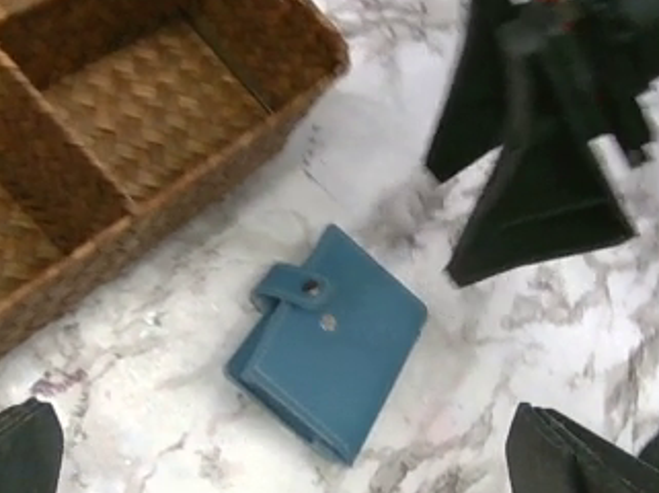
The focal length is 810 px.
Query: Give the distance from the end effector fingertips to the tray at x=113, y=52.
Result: 333 mm.
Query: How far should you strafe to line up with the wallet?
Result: Right by 9 mm.
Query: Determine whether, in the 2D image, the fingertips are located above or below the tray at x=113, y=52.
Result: Below.
